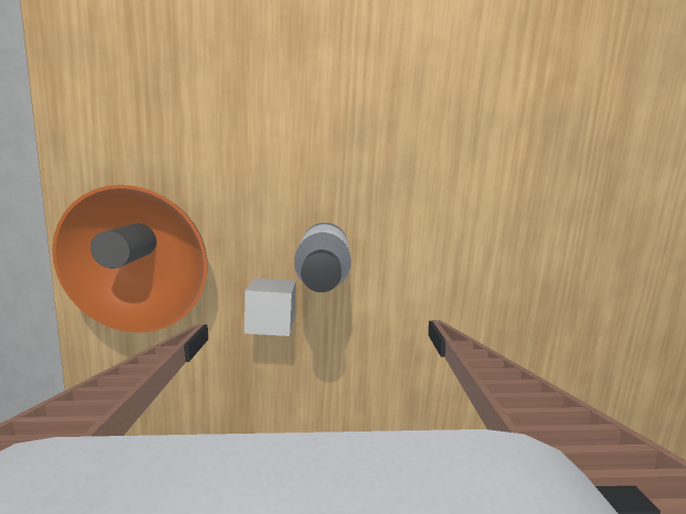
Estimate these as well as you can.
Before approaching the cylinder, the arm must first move 17.7 cm left and 0.9 cm up.
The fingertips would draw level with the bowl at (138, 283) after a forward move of 22.1 cm.
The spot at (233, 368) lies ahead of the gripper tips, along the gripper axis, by 23.0 cm.
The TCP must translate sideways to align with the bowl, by 19.5 cm left.
